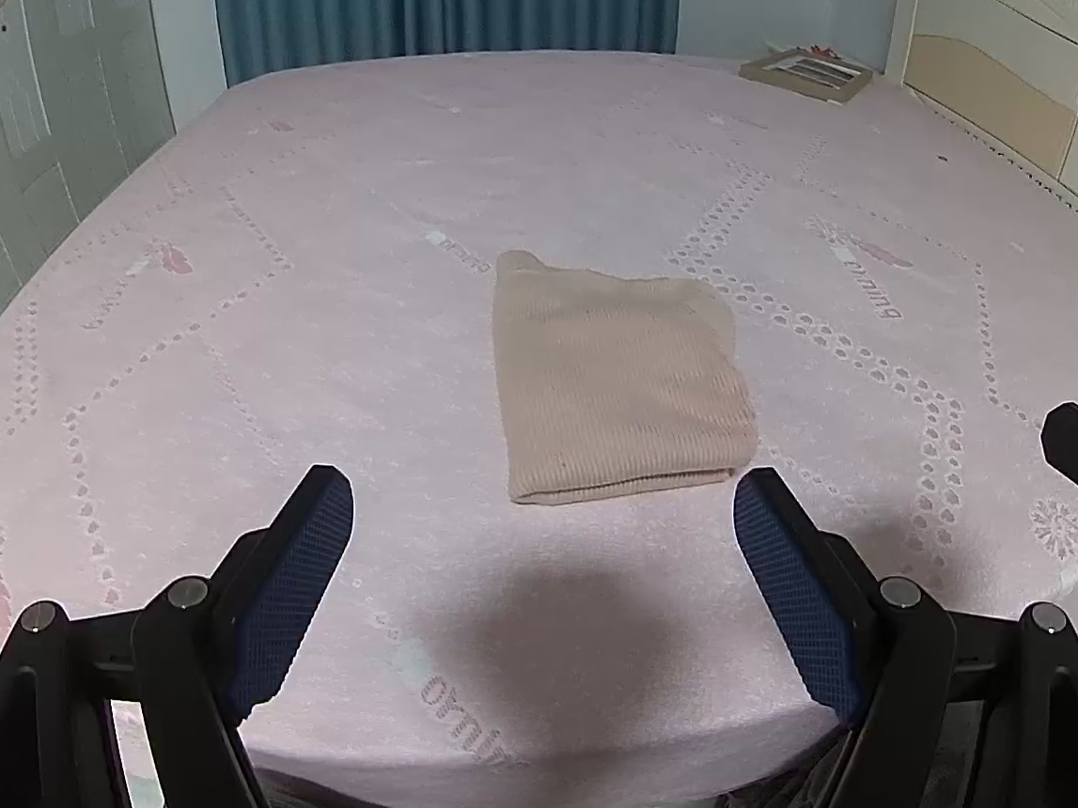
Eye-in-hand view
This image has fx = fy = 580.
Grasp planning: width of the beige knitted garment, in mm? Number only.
198
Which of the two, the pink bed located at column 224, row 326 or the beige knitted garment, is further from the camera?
pink bed
